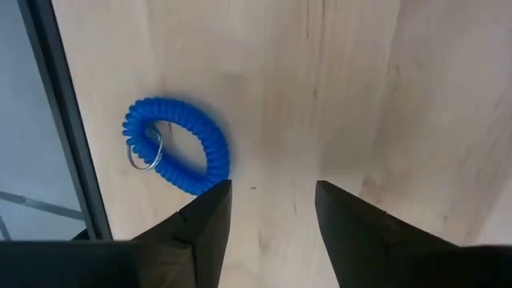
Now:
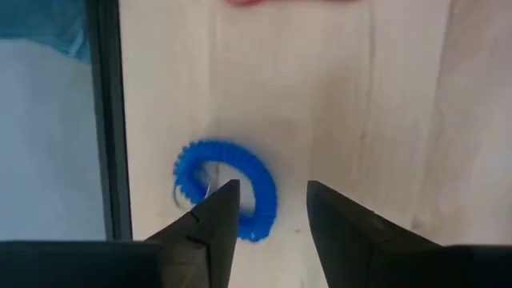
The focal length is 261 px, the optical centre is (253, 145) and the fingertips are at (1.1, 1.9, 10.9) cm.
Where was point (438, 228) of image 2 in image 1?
[387, 187]
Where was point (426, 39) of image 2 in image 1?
out of view
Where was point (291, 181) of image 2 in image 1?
[243, 139]
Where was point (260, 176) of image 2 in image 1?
[210, 135]
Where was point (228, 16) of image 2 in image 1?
out of view
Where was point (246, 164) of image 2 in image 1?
[196, 123]
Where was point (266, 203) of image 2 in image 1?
[219, 162]
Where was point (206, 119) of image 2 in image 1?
[150, 78]
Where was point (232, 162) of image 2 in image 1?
[181, 122]
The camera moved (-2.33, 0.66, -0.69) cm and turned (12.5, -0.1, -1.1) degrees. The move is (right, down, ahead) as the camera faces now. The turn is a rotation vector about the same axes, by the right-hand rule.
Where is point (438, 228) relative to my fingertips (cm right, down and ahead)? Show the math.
Match in image 1: (387, 187)
Lens distortion: small
With the camera's turn undone = (387, 187) rotated by (-12.5, 0.1, 1.1) degrees = (395, 251)
Shift in x = 395 − 438 = -43 px
Pixels from centre = 395 − 253 = 142 px
Depth = (focal length × move right − pixels from centre × move ahead) ÷ shift = (261 × (-2.33) − 142 × (-0.69)) ÷ (-43) = (-608.13 − (-97.98)) ÷ (-43) = -510.15 ÷ (-43) = 11.9 cm
Right of the camera = (x − centre x) × depth ÷ focal length = (438 − 253) × 11.9 ÷ 261 = 8.4 cm
Down from the camera = (y − centre y) × depth ÷ focal length = (228 − 145) × 11.9 ÷ 261 = 3.8 cm
Offset = (right, down, depth) − fingertips = (8.4, 3.8, 11.9) − (1.1, 1.9, 10.9) = (7.3, 1.9, 1.0) cm
Between the fingers? no
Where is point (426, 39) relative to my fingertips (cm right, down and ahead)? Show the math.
Match in image 1: out of view, so can't triangulate
Estimated depth ≈ 10.2 cm
Right of the camera ≈ 6.9 cm
Down from the camera ≈ -4.2 cm
Offset = (right, down, depth) − fingertips = (6.9, -4.2, 10.2) − (1.1, 1.9, 10.9) = (5.8, -6.1, -0.7) cm
Between the fingers? no
